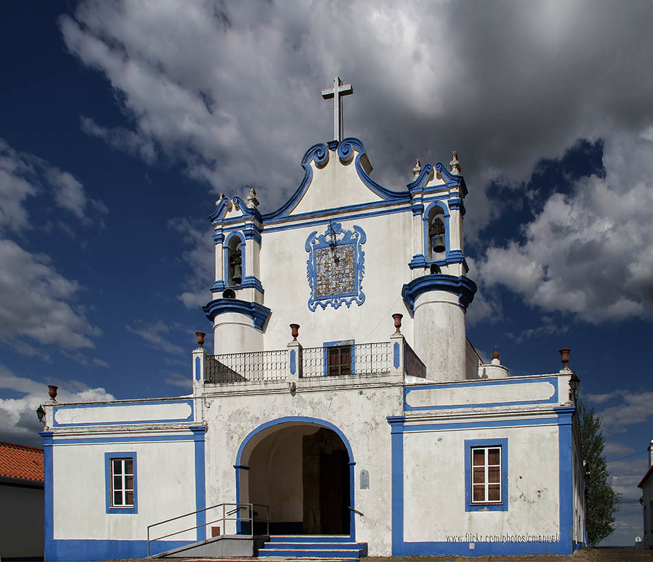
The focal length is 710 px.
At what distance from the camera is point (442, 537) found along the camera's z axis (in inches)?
645

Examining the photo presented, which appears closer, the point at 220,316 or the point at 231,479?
the point at 231,479

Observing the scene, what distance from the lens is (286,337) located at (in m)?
21.8

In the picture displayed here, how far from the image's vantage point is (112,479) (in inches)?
760

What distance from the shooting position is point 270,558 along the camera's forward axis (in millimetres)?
16703

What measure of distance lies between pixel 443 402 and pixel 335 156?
921cm

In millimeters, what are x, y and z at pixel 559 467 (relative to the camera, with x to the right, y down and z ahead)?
(5177, 4132, 15805)

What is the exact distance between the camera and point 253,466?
64.8ft

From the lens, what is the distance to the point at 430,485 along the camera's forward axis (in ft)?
54.9

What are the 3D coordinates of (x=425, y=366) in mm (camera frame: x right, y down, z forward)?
(2700, 2352, 19500)

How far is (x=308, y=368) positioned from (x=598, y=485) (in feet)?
74.2

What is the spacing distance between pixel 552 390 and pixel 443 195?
23.0 feet

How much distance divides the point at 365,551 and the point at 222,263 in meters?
10.3

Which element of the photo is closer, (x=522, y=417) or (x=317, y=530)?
(x=522, y=417)

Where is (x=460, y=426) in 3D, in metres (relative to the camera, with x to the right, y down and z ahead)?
(3.16, 3.41, 16.73)

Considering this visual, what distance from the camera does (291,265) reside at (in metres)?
22.3

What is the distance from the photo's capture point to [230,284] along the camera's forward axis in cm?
2297

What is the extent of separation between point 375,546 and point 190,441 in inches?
216

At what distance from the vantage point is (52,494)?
19.7m

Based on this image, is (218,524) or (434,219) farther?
(434,219)

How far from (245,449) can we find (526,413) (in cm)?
709
